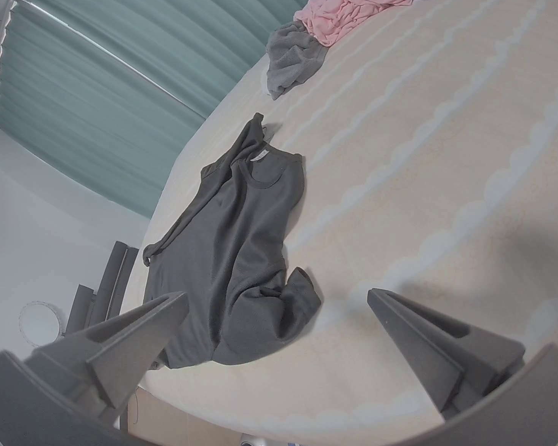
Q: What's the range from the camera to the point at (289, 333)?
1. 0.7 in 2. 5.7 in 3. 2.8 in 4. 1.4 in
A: 2
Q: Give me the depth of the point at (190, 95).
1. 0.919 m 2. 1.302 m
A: 2
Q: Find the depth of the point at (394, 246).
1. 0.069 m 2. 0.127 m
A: 2
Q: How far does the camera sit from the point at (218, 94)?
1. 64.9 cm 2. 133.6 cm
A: 2
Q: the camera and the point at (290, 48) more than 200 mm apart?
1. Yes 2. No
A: 1
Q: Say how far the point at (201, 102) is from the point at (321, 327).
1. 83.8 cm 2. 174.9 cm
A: 2
